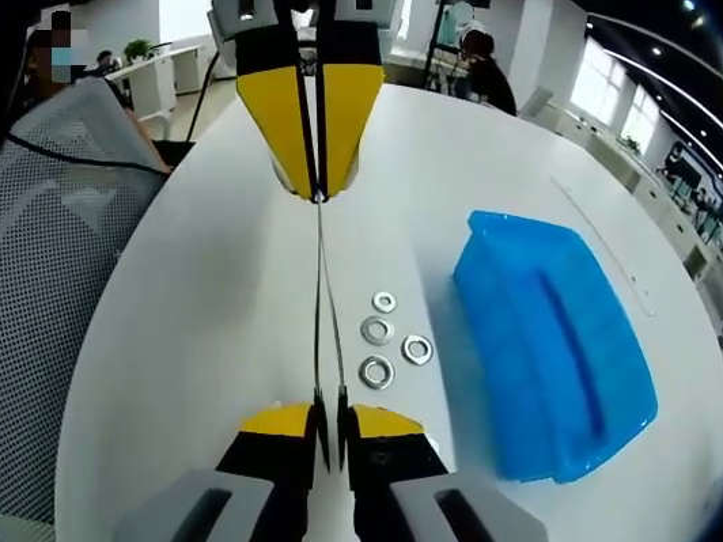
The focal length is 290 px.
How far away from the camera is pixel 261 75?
7.5 centimetres

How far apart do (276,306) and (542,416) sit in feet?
0.520

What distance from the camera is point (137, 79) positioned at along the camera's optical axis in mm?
1913

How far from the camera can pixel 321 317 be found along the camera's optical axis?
0.556 feet

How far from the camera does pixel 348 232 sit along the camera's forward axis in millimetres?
224

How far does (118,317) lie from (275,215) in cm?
14.6

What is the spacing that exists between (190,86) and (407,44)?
305.2 centimetres

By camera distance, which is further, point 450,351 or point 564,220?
point 564,220

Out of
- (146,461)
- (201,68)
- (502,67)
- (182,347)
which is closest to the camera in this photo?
(146,461)

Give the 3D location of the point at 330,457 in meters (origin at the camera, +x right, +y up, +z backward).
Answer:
(-0.013, -0.088, -0.116)

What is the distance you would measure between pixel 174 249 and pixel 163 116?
3.165 ft

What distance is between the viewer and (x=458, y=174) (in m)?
0.332

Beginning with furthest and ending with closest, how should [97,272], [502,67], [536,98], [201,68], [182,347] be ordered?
1. [502,67]
2. [201,68]
3. [536,98]
4. [97,272]
5. [182,347]

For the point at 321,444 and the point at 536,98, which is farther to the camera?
the point at 536,98

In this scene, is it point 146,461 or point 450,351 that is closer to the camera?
point 146,461

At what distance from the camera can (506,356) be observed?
5.44 inches

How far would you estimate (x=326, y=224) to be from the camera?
22.7 cm

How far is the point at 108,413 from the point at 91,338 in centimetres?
5.7

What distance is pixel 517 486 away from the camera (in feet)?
0.366

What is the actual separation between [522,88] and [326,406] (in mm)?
4483

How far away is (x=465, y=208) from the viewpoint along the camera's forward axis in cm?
28.0

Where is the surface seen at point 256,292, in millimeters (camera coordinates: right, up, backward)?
(-66, -14, -173)

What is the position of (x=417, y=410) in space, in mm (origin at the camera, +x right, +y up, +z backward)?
(31, -74, -139)
